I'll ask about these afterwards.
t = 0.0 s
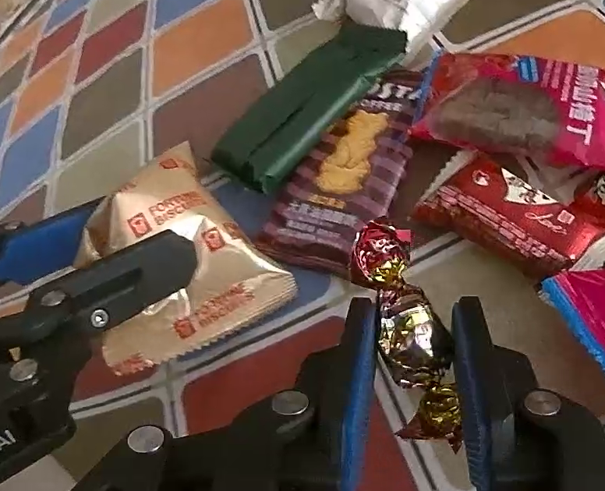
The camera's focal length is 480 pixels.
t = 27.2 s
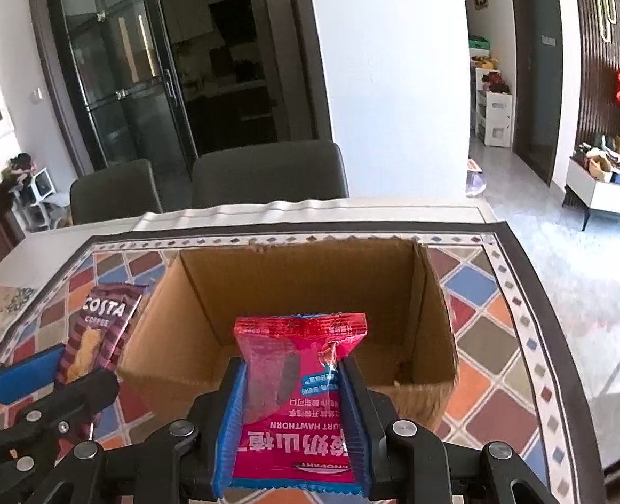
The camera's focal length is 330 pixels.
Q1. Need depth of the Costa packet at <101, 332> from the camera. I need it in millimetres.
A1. About 136mm

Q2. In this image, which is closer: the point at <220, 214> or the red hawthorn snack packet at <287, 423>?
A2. The red hawthorn snack packet at <287, 423>

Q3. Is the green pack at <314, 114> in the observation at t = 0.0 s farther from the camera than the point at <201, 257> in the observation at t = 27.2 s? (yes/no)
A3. No

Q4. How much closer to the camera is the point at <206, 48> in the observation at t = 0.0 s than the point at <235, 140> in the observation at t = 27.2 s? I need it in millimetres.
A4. 3032mm

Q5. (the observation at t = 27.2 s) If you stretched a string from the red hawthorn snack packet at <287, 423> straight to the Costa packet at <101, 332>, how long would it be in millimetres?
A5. About 105mm

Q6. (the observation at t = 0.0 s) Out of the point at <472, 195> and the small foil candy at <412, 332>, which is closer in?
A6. The small foil candy at <412, 332>

